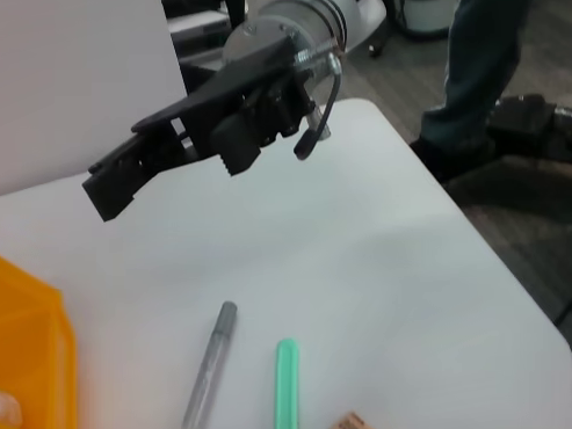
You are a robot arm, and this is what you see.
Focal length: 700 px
whats closer to the camera the surface at (475, 100) or the art knife at (205, 370)
the art knife at (205, 370)

What's the as-the-crow-flies distance from the art knife at (205, 370) to the surface at (411, 37)? Roughly is fine.
approximately 240 cm

What's the range from the camera to the surface at (129, 41)? Roughly is fine.
approximately 73 cm

Which of the surface at (311, 180) and the surface at (462, 194) is the camera farther from?
the surface at (462, 194)

What distance is the surface at (411, 37) from the camera at? Roughly is fine.
approximately 271 cm

